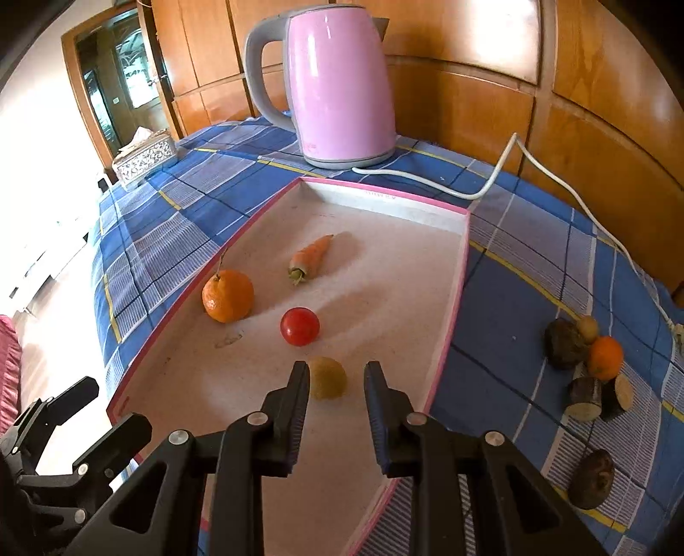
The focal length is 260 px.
(1) Answer this for the image: the surface at (517, 125) closer to the camera than the surface at (145, 130)? Write 1 for yes and 0 for no.
Solution: 1
(2) Which is further into the scene, the surface at (498, 356) or the surface at (267, 422)?
Solution: The surface at (498, 356)
(3) How distant is the surface at (335, 371) from the surface at (267, 422)? A rough figure will do. Write numbers in words.
Solution: Seventy-three millimetres
(4) Estimate how far from the lens the surface at (335, 371) is. A rough figure will do. Write numbers in words.
Solution: One hundred forty millimetres
(5) How far off is the surface at (155, 238) from whoever took this picture? A rough figure will do. Write numbers in words.
Solution: Two hundred ninety millimetres
(6) Let me know the depth of the surface at (289, 202). A rough figure will do. Write numbers in words.
Solution: Two hundred sixty millimetres
